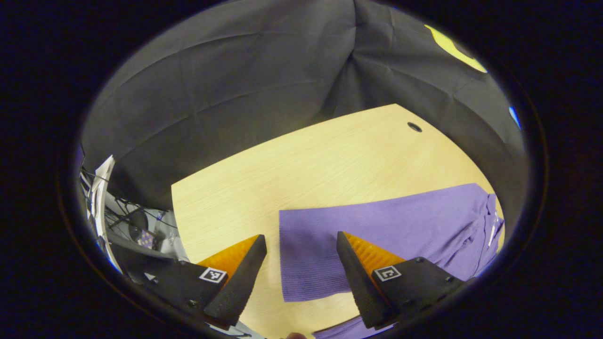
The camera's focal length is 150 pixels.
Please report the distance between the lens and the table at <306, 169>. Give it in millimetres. 250 millimetres.
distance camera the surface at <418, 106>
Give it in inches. 19.2 inches.
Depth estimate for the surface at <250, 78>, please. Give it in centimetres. 54.3 centimetres.
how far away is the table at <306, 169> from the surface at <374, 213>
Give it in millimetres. 134 millimetres.
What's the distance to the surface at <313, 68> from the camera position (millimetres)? 638 millimetres.
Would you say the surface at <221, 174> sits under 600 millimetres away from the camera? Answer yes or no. Yes.
